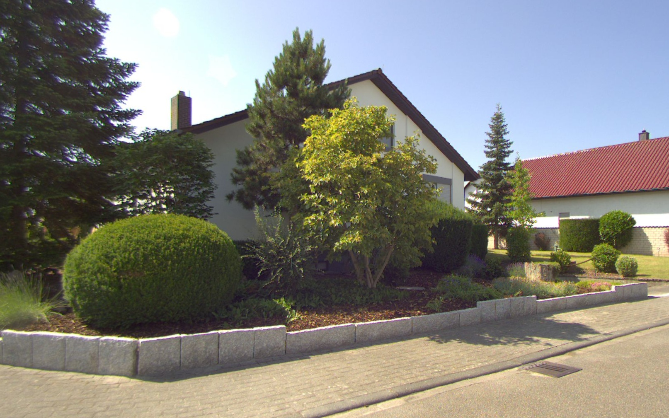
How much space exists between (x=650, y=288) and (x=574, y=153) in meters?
26.1

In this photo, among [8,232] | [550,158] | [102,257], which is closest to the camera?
[102,257]

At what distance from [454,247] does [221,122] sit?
7670 mm

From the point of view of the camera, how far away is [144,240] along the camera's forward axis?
5.57 meters

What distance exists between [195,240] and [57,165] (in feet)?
17.1

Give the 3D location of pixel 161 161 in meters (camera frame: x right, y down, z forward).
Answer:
(-3.31, -0.88, 8.13)

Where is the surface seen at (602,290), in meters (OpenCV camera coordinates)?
(6.13, 1.78, 8.93)

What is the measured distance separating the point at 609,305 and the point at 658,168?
2337 cm

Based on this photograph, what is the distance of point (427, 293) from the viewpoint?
25.1ft

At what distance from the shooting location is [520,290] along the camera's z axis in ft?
27.5

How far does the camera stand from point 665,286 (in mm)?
10804

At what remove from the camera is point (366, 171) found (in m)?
6.99

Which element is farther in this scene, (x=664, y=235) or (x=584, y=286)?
(x=664, y=235)

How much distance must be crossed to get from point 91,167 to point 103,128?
1741mm

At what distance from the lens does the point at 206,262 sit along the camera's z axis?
5800mm

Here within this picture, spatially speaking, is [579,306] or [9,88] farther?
[9,88]

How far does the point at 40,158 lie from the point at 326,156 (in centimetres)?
629

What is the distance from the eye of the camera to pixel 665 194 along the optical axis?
24431 millimetres

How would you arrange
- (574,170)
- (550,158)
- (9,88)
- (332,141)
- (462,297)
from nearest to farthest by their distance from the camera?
(332,141) → (462,297) → (9,88) → (574,170) → (550,158)

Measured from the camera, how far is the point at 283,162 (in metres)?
7.86

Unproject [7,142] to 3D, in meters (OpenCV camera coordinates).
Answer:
(-7.02, -1.36, 9.31)

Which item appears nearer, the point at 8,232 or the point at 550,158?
the point at 8,232

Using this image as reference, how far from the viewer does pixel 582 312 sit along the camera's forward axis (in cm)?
733
